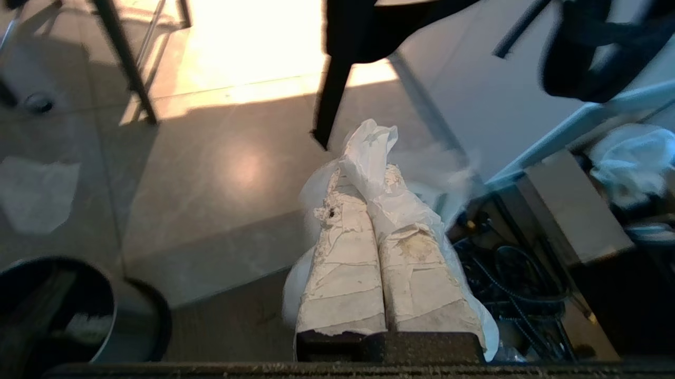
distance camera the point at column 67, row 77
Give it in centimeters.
roughly 106.5 centimeters
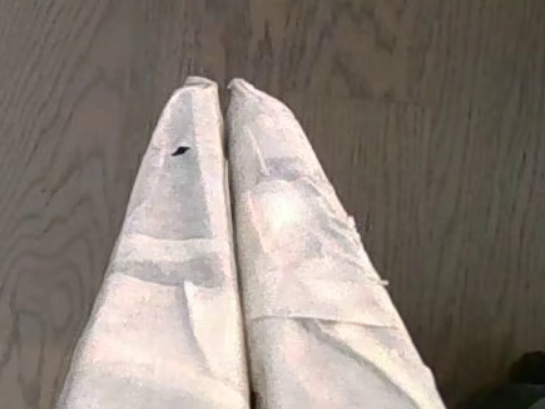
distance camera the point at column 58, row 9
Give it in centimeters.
roughly 66.0 centimeters
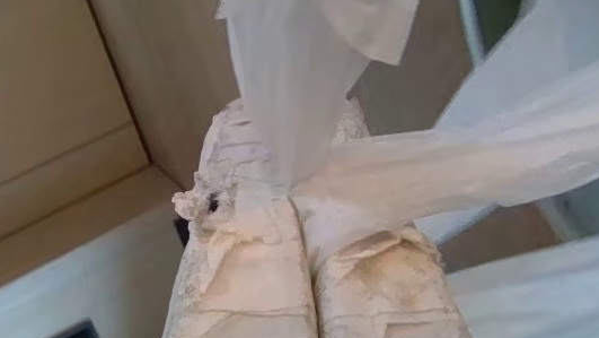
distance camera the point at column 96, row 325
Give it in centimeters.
roughly 217.5 centimeters
